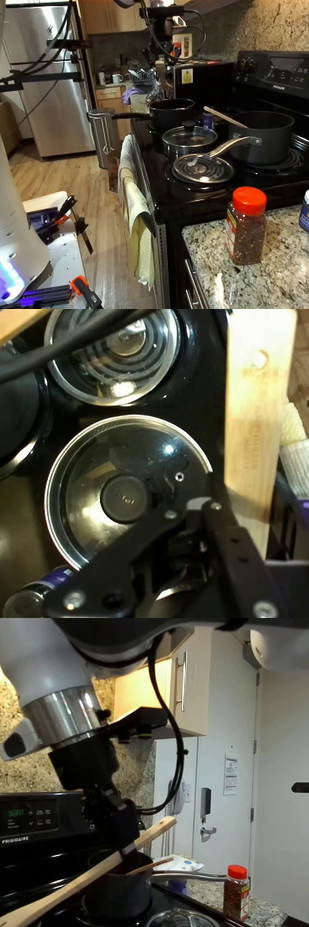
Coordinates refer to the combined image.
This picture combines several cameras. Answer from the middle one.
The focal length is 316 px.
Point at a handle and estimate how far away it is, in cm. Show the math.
Location: (256, 433)
Edges: (224, 431), (281, 434)
Size in pixels = √((281 − 224)² + (434 − 431)²) = 57 px
Real size ≈ 2.5 cm
Depth = focal length × real size ÷ size in pixels = 316 × 2.5 ÷ 57 = 13.9 cm
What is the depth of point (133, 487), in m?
0.327
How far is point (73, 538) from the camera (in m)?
0.402
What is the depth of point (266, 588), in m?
0.076
